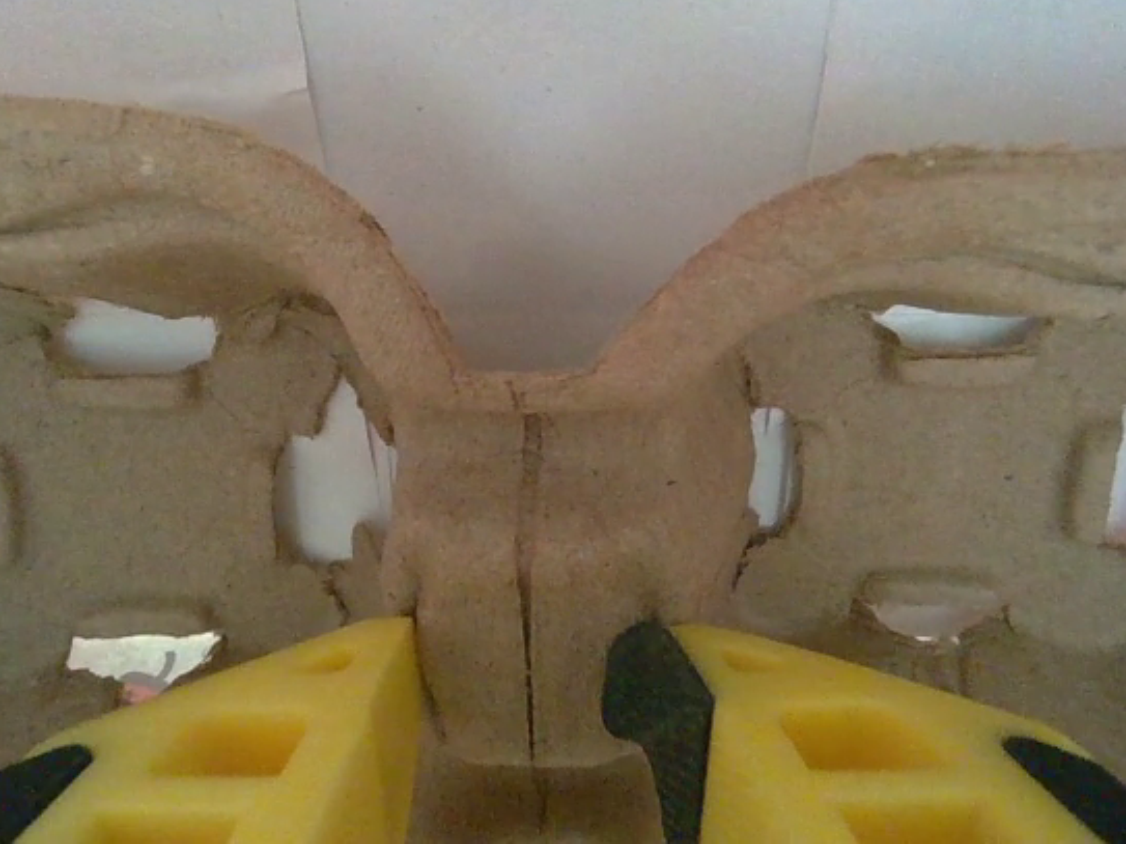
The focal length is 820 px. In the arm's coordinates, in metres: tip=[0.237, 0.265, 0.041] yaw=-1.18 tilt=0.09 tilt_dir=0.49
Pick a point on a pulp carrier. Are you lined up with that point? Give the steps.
Pulp carrier: at (496, 554)
Spot straight below the gripper: (540, 656)
Error right in the picture: about -0.004 m
Error up in the picture: about 0.017 m
Picture right, in the arm's axes = (cos(yaw), sin(yaw)) = (cos(-1.18), sin(-1.18)) = (0.381, -0.925)
Picture up, in the arm's axes = (-sin(yaw), cos(yaw)) = (0.925, 0.381)
Move = error right * picture right + error up * picture up = -0.004 * (0.381, -0.925) + 0.017 * (0.925, 0.381) = (0.014, 0.010) m
New position = tip + move = (0.237, 0.265) + (0.014, 0.010) = (0.251, 0.275) m
Distance to move = sqrt(0.014^2 + 0.010^2) = 0.017 m
Lined up (within 0.02 m)? 0.017 < 0.02, so yes
